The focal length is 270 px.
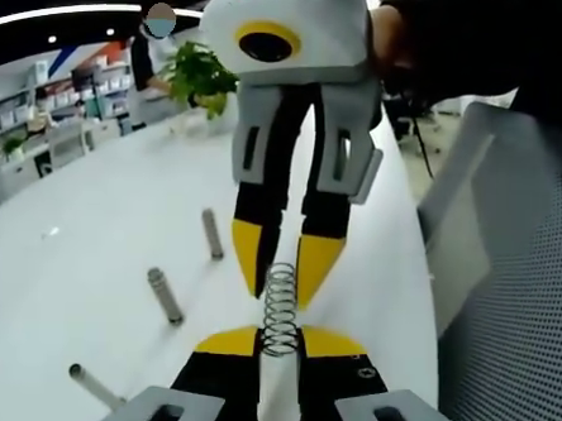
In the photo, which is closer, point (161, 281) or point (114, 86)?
point (161, 281)

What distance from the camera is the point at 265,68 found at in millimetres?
120

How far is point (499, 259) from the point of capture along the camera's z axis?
6.70 inches

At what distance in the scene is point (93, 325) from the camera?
20.0 centimetres

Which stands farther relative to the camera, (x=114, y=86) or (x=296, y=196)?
(x=114, y=86)

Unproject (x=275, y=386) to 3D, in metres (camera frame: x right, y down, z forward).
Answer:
(-0.004, 0.122, 0.157)

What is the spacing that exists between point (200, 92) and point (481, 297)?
0.85 m

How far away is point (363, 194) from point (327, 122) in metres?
0.04

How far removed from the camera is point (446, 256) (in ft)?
0.85

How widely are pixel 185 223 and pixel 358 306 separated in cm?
25.8

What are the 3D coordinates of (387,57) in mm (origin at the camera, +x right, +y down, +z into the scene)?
(66, -94, 137)

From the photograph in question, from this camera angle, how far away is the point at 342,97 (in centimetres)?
12.9

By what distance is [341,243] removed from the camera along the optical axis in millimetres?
135

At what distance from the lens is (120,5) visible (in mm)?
2942

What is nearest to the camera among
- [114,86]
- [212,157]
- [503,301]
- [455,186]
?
[503,301]

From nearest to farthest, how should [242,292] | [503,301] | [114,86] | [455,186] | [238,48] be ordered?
[238,48], [503,301], [242,292], [455,186], [114,86]

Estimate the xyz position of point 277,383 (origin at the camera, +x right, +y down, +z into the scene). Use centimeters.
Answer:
(-0.3, 12.1, 15.9)

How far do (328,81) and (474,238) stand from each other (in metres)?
0.22

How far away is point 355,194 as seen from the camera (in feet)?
0.43

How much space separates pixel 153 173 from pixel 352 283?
0.51 meters

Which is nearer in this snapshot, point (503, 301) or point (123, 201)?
point (503, 301)

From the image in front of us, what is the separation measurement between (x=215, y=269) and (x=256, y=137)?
0.555ft

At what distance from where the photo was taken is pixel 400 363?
158 millimetres
